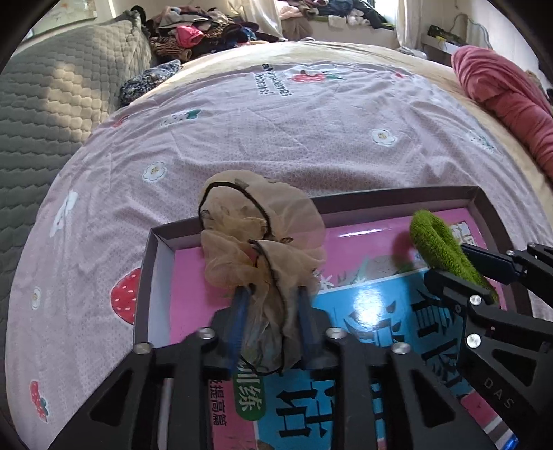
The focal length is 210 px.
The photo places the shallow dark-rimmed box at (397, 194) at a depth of 5.6 inches.
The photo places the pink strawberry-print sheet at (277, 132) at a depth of 8.8 inches.
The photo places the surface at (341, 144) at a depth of 7.9 inches.
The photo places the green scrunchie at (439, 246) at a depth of 4.2 inches.
